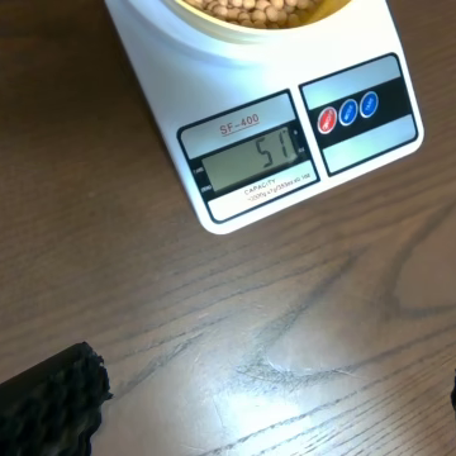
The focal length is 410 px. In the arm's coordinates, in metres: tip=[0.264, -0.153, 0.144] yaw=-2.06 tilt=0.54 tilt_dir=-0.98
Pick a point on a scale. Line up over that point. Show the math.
Scale: at (286, 113)
Where the gripper would land: (209, 288)
Offset right in the picture ≈ 0.038 m
Offset up in the picture ≈ 0.101 m
Picture right, in the arm's axes = (cos(yaw), sin(yaw)) = (cos(-2.06), sin(-2.06)) = (-0.470, -0.883)
Picture up, in the arm's axes = (-sin(yaw), cos(yaw)) = (0.883, -0.470)
Move = offset right × picture right + offset up × picture up = 0.038 × (-0.470, -0.883) + 0.101 × (0.883, -0.470) = (0.071, -0.081) m
New position = tip + move = (0.264, -0.153) + (0.071, -0.081) = (0.335, -0.234) m
Distance to move = √(0.071² + (-0.081)²) = 0.108 m
Lined up already (within 0.02 m)? 0.108 ≥ 0.02, so no
